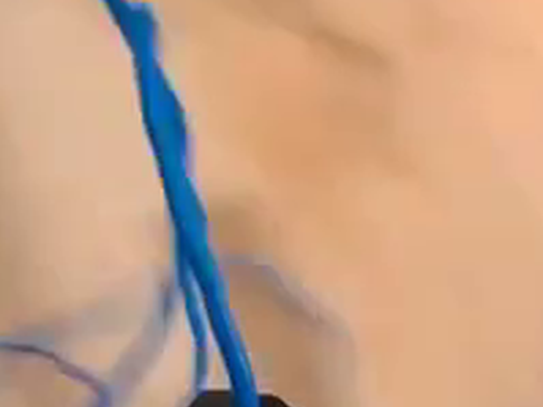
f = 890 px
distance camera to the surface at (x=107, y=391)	361 mm
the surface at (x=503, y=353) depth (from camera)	388 mm
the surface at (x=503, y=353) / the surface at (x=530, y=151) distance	92 mm
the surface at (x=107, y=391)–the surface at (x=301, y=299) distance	92 mm
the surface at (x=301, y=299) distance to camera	382 mm
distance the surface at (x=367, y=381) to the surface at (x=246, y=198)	94 mm
